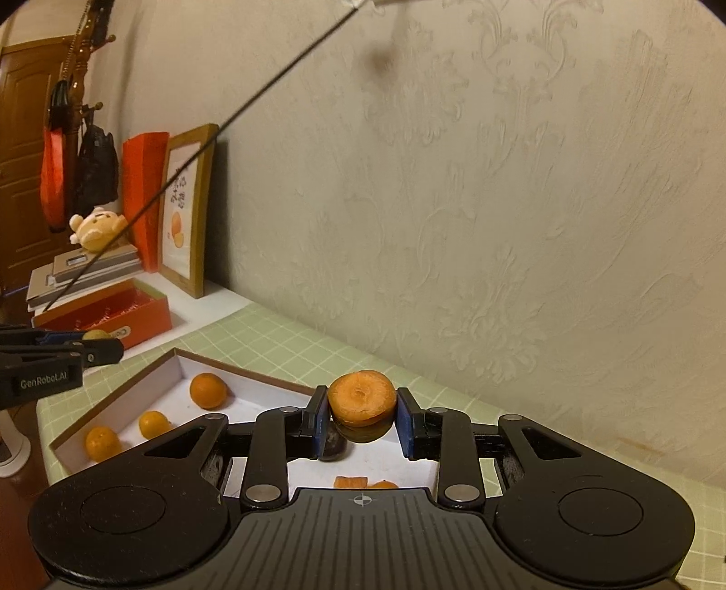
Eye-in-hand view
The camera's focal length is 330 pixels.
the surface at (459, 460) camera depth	7.0 cm
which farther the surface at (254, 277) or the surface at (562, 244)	the surface at (254, 277)
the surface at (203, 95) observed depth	58.2 cm
